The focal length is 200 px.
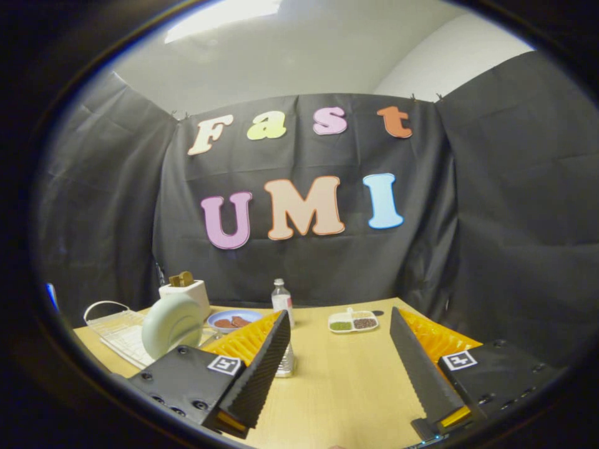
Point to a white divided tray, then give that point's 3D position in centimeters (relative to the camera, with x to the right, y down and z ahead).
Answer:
[353,321], at (15.2, 34.2, 54.4)

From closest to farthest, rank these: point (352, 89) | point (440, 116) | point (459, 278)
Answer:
point (459, 278)
point (440, 116)
point (352, 89)

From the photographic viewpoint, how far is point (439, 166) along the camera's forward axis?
32.91 inches

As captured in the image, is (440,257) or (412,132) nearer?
(440,257)

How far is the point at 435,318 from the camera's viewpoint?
2.306 feet

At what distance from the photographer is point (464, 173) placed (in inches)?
29.67

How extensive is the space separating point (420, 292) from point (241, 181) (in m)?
1.072

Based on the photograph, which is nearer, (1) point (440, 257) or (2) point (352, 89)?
(1) point (440, 257)

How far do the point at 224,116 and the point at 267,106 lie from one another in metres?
0.293

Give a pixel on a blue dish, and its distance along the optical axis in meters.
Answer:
(233, 320), 0.637 meters

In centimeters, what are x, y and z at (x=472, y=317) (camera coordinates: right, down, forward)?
(75.8, 49.4, 58.4)

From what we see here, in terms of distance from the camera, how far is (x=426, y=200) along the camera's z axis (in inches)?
32.09

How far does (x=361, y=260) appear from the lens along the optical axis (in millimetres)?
875

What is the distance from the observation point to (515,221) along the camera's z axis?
45.8 centimetres

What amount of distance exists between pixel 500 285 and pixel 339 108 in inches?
52.97

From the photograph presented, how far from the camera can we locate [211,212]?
1029mm

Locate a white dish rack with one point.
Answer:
(120, 337)

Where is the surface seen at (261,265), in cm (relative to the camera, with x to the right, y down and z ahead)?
(-19.1, 22.8, 97.5)

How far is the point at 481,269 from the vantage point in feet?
1.985

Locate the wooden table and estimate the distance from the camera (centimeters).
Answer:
[344,380], 28.0 centimeters

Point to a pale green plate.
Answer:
(170, 325)

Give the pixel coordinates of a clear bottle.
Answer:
(281, 301)

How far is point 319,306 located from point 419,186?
827 mm
